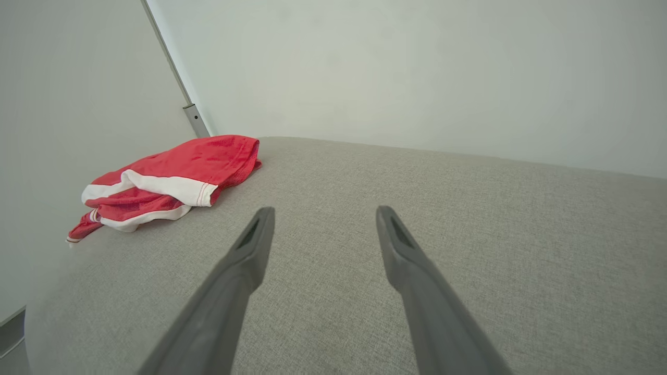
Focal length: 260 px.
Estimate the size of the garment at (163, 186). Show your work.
True size ≈ 30.4 cm
Edges: (81, 218), (258, 151)
Size in pixels = √((258 − 81)² + (218 − 151)²) = 189 px
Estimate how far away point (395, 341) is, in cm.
15.9
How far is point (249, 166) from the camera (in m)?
0.384
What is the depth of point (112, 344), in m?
0.209
